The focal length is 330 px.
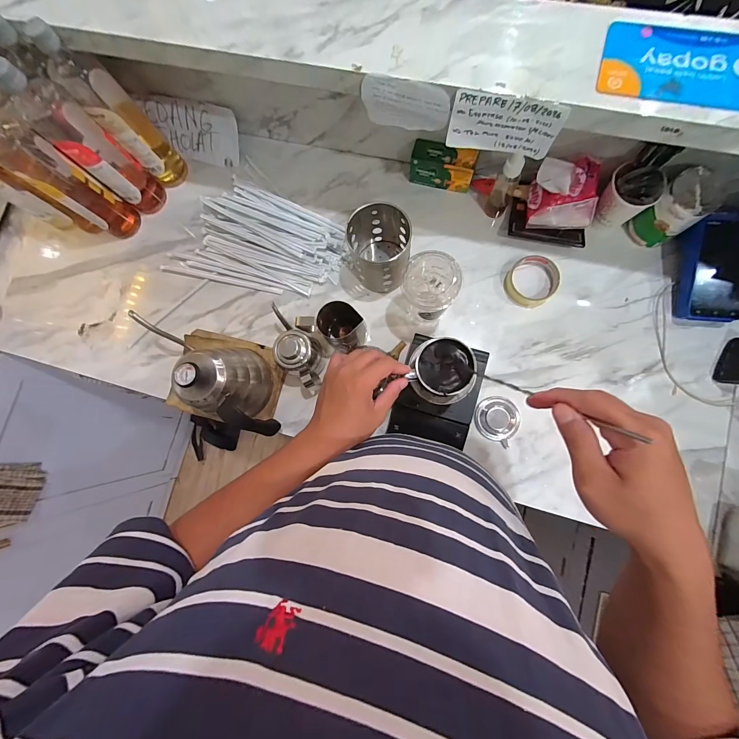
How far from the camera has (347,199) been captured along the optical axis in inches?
25.42

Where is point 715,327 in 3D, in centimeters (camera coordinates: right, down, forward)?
(57.9, -7.1, 55.2)

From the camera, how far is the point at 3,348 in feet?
2.219

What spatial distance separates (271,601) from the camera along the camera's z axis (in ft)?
0.581

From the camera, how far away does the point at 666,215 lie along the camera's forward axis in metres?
0.507

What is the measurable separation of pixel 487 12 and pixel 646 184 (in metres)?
0.337

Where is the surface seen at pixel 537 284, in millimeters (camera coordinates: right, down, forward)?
(298, -150, 586)

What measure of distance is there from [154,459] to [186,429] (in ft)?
0.558

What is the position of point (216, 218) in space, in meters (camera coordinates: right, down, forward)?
(-0.296, -0.292, 0.639)

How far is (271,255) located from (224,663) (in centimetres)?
60.2

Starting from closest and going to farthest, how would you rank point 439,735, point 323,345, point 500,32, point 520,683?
point 439,735 → point 520,683 → point 500,32 → point 323,345

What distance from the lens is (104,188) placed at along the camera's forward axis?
594 millimetres

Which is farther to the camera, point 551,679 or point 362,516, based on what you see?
point 362,516

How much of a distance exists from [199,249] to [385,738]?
740 mm

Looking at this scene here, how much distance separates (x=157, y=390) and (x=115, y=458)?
2.177 feet

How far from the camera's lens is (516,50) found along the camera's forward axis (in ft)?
1.243

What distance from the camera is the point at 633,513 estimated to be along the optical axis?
233mm

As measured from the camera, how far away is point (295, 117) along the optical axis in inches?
24.21

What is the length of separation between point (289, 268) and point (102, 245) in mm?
409

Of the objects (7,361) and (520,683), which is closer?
(520,683)

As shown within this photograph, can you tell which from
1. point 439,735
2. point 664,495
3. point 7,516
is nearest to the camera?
point 439,735

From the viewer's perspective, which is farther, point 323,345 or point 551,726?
point 323,345

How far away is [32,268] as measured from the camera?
701mm
